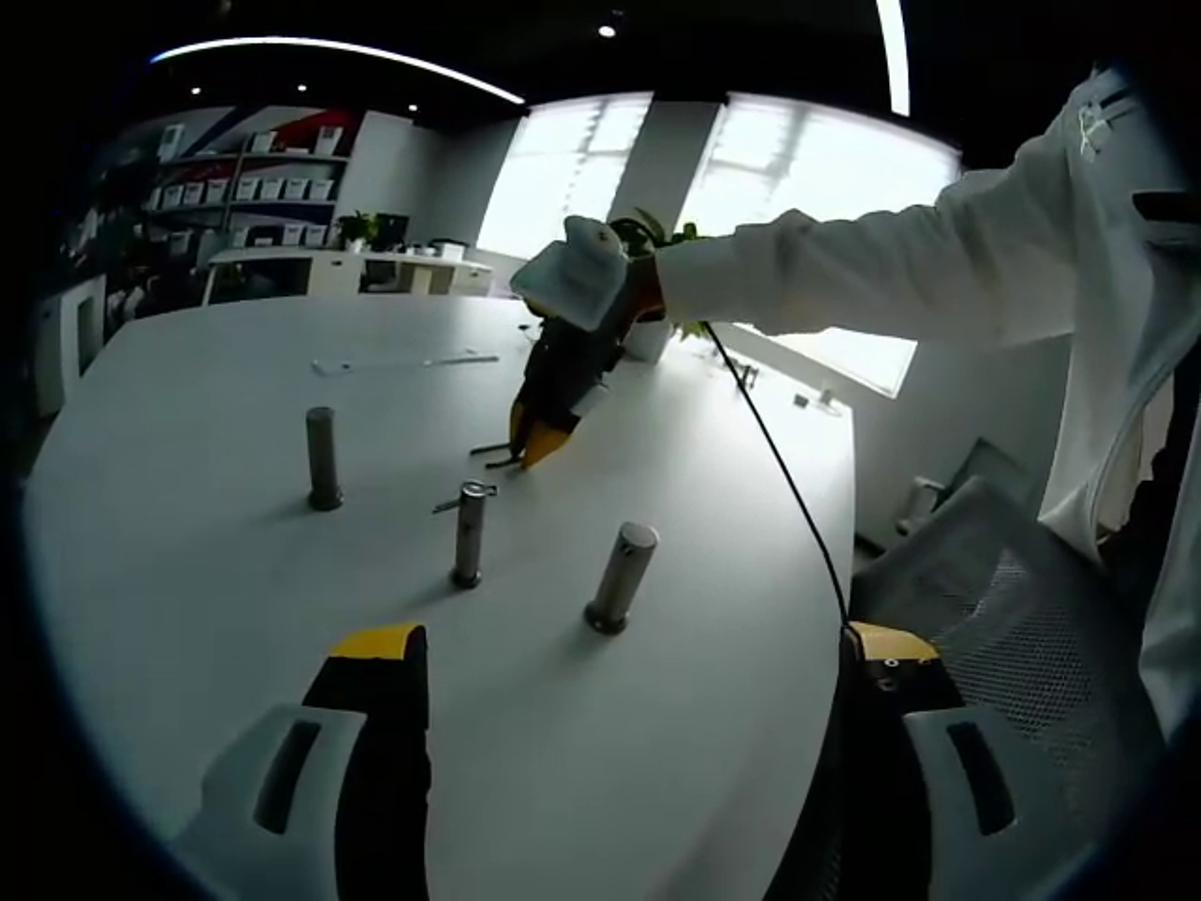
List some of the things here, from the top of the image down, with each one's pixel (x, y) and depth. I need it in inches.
- green potted plant: [357, 229]; 87.0 in
- green potted plant: [642, 235]; 31.7 in
- metal cylinder: [325, 494]; 8.0 in
- metal cylinder: [635, 547]; 7.2 in
- metal cylinder: [466, 573]; 7.9 in

